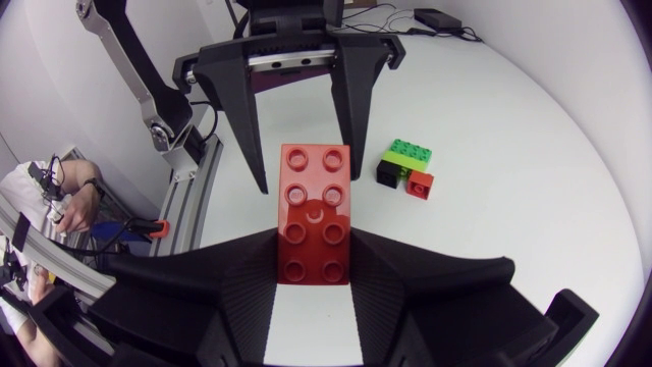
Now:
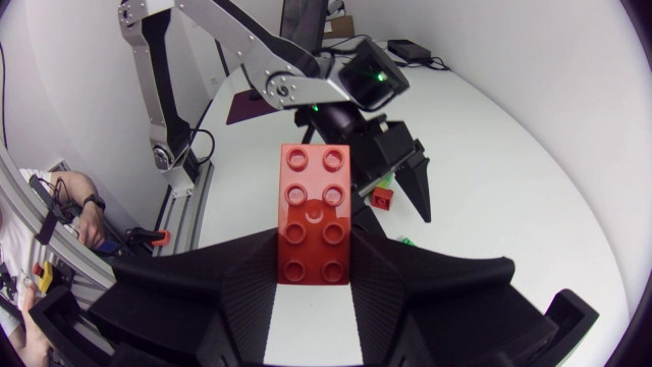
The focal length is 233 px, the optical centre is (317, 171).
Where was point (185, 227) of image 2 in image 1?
[187, 217]
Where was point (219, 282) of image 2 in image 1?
on the gripper
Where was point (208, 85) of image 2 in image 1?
hidden
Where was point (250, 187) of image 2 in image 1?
hidden
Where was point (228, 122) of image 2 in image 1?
hidden
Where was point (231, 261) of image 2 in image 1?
on the gripper
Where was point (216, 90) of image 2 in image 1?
hidden
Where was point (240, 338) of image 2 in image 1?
on the gripper
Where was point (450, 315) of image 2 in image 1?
on the gripper
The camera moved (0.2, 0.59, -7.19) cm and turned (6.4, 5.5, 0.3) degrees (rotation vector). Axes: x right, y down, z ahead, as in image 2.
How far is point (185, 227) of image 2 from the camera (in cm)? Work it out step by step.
In image 1: (187, 217)
Lens distortion: too large to triangulate
Estimated depth ~ 35.9 cm
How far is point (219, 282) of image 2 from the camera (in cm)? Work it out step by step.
In image 1: it moves with the camera, so can't triangulate
Estimated depth ~ 3.7 cm
